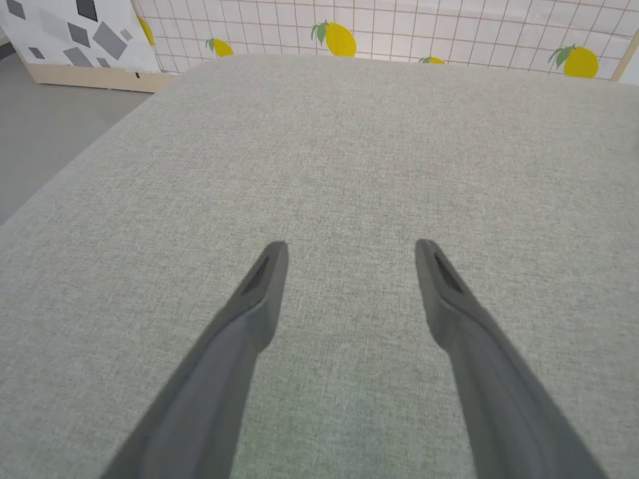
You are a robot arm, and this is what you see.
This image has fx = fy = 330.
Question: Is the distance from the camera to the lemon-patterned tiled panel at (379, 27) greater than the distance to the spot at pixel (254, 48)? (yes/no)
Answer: no

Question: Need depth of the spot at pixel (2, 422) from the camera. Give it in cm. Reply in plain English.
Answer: The range from the camera to the spot at pixel (2, 422) is 14.7 cm.

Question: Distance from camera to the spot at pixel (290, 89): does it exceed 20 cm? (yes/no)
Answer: yes

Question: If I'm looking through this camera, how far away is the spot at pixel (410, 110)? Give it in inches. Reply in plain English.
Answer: From the viewpoint of this photo, the spot at pixel (410, 110) is 10.6 in away.

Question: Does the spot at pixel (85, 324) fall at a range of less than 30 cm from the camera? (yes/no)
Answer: yes

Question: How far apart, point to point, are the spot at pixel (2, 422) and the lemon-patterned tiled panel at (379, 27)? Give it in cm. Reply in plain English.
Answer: Measured point to point, the spot at pixel (2, 422) and the lemon-patterned tiled panel at (379, 27) are 90.5 cm apart.

